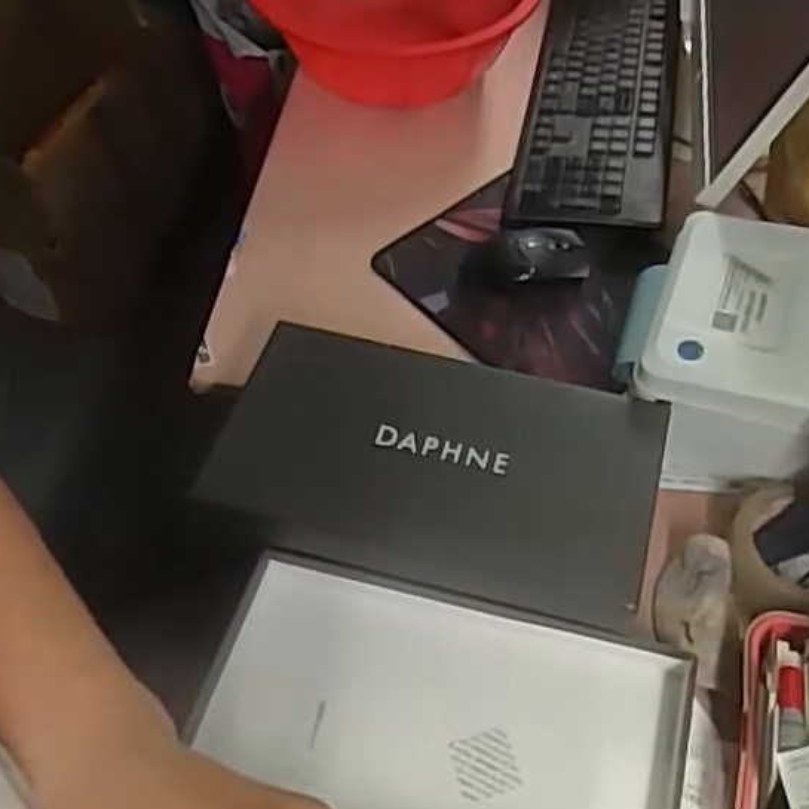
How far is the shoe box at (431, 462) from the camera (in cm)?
66.0
